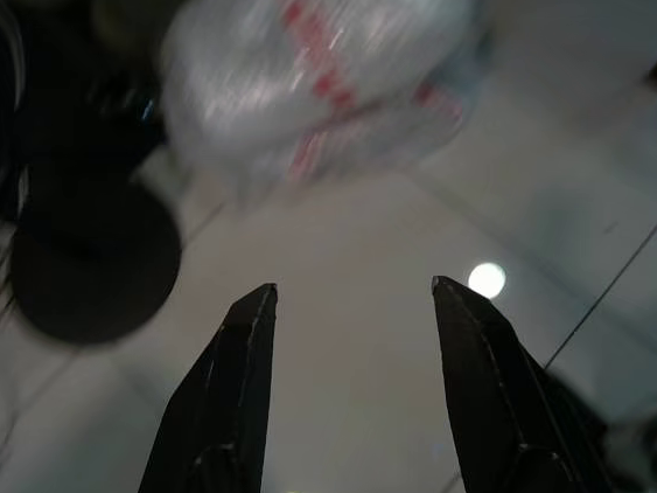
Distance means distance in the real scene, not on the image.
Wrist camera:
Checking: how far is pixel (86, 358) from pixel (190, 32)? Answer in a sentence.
The distance of pixel (86, 358) from pixel (190, 32) is about 585 millimetres.
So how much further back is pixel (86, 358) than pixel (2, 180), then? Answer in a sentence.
The offset in depth of pixel (86, 358) relative to pixel (2, 180) is 272 millimetres.
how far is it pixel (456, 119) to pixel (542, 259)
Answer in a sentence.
Going straight from pixel (456, 119) to pixel (542, 259) covers 281 millimetres.
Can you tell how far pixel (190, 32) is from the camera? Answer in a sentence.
From where the picture was taken, pixel (190, 32) is about 680 millimetres away.
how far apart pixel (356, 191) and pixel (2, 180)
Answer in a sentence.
The distance of pixel (356, 191) from pixel (2, 180) is about 538 millimetres.
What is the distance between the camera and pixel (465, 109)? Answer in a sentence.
Pixel (465, 109) is at a depth of 861 millimetres.
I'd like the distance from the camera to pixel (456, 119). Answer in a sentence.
The photo places pixel (456, 119) at a depth of 854 millimetres.
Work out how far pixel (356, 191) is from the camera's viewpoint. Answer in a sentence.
The z-distance from the camera to pixel (356, 191) is 876 millimetres.
